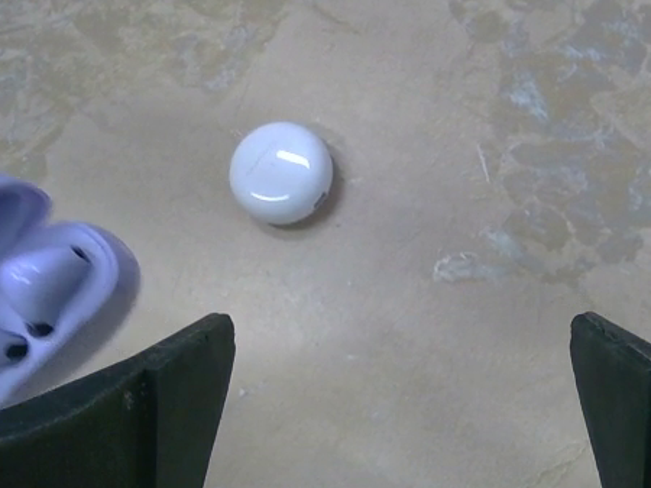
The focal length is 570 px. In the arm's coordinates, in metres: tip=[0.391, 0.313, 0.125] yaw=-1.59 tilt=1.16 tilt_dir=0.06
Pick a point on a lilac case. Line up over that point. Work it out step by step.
Lilac case: at (28, 287)
Spot straight below the gripper: (445, 362)
Gap right in the picture ~ -0.064 m
Gap up in the picture ~ 0.002 m
Picture right, in the arm's axes = (cos(yaw), sin(yaw)) = (cos(-1.59), sin(-1.59)) = (-0.019, -1.000)
Picture up, in the arm's axes = (-sin(yaw), cos(yaw)) = (1.000, -0.019)
Move = gap right * picture right + gap up * picture up = -0.064 * (-0.019, -1.000) + 0.002 * (1.000, -0.019) = (0.003, 0.064) m
New position = tip + move = (0.391, 0.313) + (0.003, 0.064) = (0.394, 0.377) m
Distance to move = sqrt(0.003**2 + 0.064**2) = 0.064 m
Lined up to begin with (within 0.02 m)? 0.064 >= 0.02, so no
